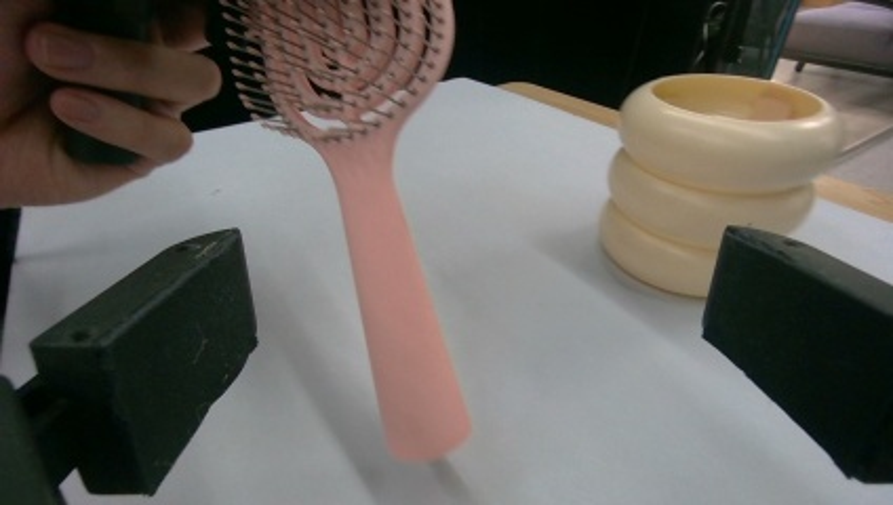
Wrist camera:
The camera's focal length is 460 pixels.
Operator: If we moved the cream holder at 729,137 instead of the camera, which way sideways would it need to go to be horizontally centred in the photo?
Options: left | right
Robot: left
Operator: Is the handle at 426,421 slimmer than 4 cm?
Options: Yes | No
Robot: Yes
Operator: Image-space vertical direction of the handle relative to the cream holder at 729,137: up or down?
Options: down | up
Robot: down
